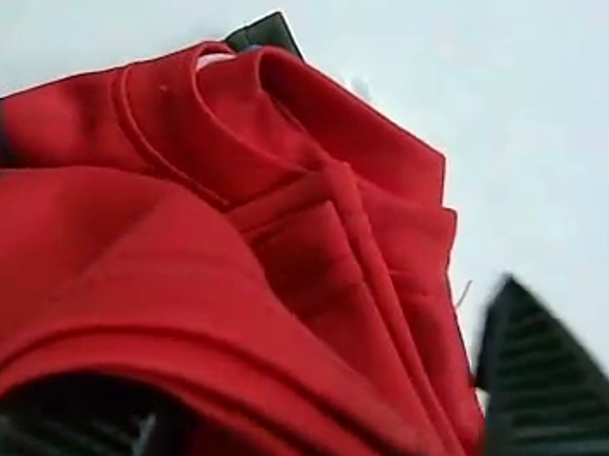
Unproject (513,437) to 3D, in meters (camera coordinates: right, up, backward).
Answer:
(0.024, -0.025, -0.094)

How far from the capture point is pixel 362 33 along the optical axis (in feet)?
0.883

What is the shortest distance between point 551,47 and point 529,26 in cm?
1.1

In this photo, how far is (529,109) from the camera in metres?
0.270

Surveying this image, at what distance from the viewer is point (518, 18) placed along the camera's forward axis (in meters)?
0.280

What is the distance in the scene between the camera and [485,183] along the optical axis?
0.260 m

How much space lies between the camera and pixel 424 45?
0.271 m

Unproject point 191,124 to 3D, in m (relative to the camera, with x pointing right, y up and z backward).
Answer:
(-0.028, 0.026, -0.193)

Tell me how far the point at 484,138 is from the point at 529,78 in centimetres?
3.0

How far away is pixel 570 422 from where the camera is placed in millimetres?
96

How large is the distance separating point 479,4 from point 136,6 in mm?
122

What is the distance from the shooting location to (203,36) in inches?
10.24

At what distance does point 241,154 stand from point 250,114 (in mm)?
15

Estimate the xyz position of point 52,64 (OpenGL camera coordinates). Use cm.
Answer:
(-8.3, 5.3, -24.9)

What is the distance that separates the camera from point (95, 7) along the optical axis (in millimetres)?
257

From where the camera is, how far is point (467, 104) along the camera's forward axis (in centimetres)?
26.8
